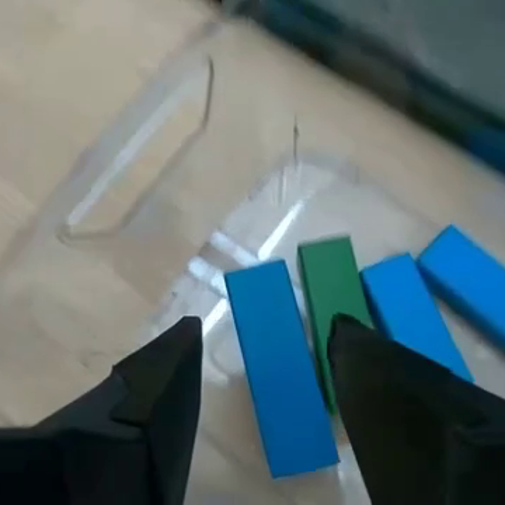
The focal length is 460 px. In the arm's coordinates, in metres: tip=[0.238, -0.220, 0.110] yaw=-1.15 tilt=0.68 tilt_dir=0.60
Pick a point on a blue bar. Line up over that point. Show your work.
Blue bar: at (289, 406)
Spot straight below the gripper: (285, 361)
Error right in the image ≈ 0.002 m
Error up in the image ≈ -0.018 m
Image right, in the arm's axes = (cos(yaw), sin(yaw)) = (cos(-1.15), sin(-1.15)) = (0.408, -0.913)
Image up, in the arm's axes = (-sin(yaw), cos(yaw)) = (0.913, 0.408)
Move = error right × image right + error up × image up = 0.002 × (0.408, -0.913) + (-0.018) × (0.913, 0.408) = (-0.016, -0.009) m
Goal = tip + move = (0.238, -0.220) + (-0.016, -0.009) = (0.222, -0.229) m
Length of the move = √((-0.016)² + (-0.009)²) = 0.018 m
Lined up before the move (within 0.02 m)? 0.018 < 0.02, so yes
